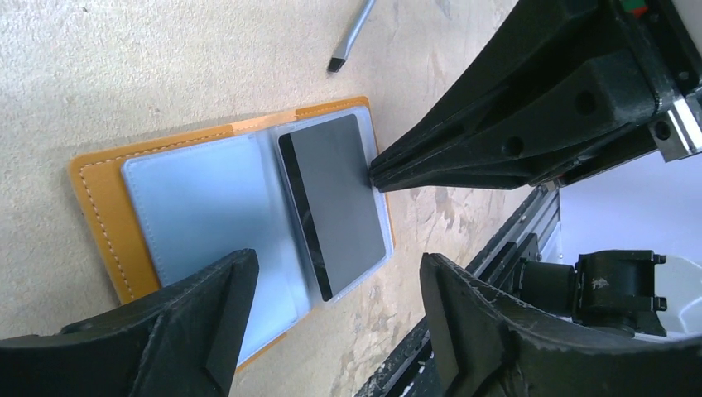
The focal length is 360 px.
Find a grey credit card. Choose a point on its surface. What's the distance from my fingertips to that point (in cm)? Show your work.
Where the fingertips would meet: at (337, 260), depth ≈ 14.8 cm
Grey credit card: at (323, 153), depth ≈ 17.6 cm
Forward = object depth - fingertip depth = 17.6 - 14.8 = 2.8 cm
Right of the fingertips ≈ -0.8 cm
Down from the fingertips ≈ -4.8 cm
Distance = √(forward² + right² + down²) = √(2.8² + (-0.8)² + (-4.8)²) = 5.6 cm
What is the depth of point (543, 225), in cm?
59.4
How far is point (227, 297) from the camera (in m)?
0.12
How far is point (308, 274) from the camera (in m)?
0.18
